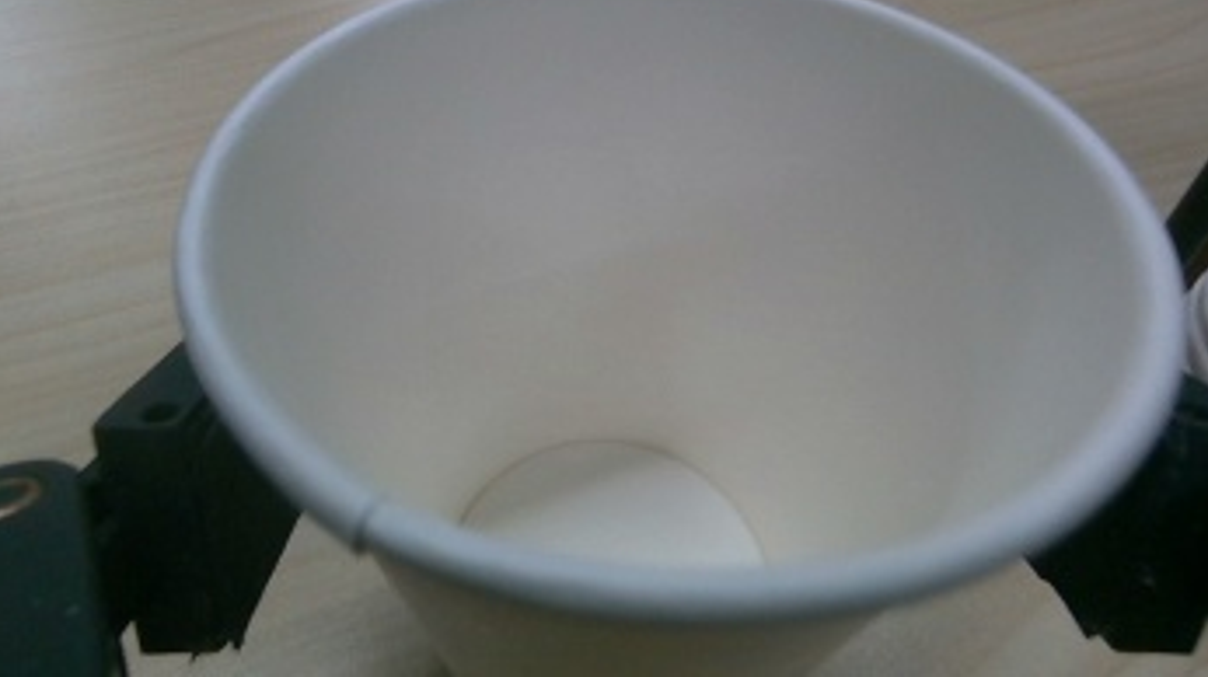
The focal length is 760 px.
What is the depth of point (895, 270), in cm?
8.5
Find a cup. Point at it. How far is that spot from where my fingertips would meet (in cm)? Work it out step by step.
Where the fingertips would meet: at (620, 309), depth ≈ 11.4 cm
Cup: at (689, 294), depth ≈ 10.5 cm
Forward = object depth − fingertip depth = 10.5 − 11.4 = -0.9 cm
Right of the fingertips ≈ 0.9 cm
Down from the fingertips ≈ -0.2 cm
Distance = √(forward² + right² + down²) = √((-0.9)² + 0.9² + (-0.2)²) = 1.3 cm
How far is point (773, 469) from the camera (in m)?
0.109
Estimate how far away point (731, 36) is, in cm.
8.7
